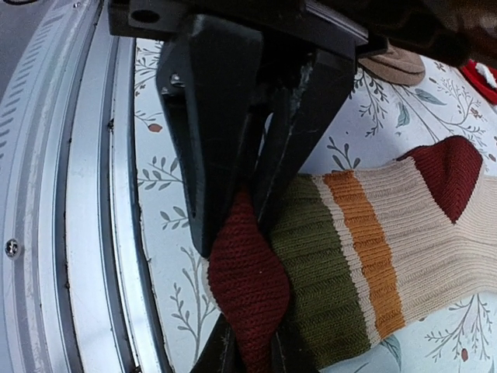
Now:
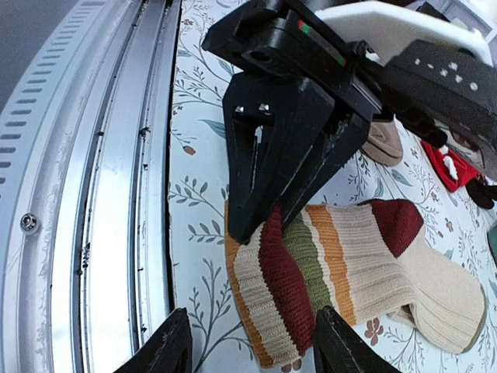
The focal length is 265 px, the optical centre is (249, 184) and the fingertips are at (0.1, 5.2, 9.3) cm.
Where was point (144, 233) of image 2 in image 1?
[117, 232]
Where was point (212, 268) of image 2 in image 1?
[193, 257]
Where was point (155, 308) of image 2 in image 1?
[135, 313]
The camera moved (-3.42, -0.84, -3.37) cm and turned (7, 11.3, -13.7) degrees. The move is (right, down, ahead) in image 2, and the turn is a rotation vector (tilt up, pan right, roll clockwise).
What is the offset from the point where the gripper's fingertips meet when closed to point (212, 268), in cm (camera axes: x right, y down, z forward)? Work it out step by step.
In image 1: (193, 257)
Lens distortion: small
With the camera's turn undone = (193, 257) rotated by (-7, -11.3, 13.7) degrees = (110, 276)
Disparity in x = 110 - 212 = -102 px
Pixels from centre = 110 - 249 = -139 px
Depth = (focal length * move right - pixels from centre * move ahead) / disparity = (265 * (-3.42) - (-139) * (-3.37)) / (-102) = (-906.3 - 468.43) / (-102) = -1374.73 / (-102) = 13.5 cm
Right of the camera: about -2.0 cm
Down from the camera: about 4.4 cm
Offset = (right, down, depth) - fingertips = (-2.0, 4.4, 13.5) - (0.1, 5.2, 9.3) = (-2.1, -0.8, 4.2) cm
Would the fingertips close on that exact spot? no
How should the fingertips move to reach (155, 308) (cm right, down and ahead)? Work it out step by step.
In image 1: (135, 313)
Lens distortion: too large to triangulate
Depth by eye: about 11.2 cm
Right of the camera: about -4.5 cm
Down from the camera: about 5.9 cm
Offset = (right, down, depth) - fingertips = (-4.5, 5.9, 11.2) - (0.1, 5.2, 9.3) = (-4.6, 0.7, 1.9) cm
Would the fingertips close on that exact spot? maybe
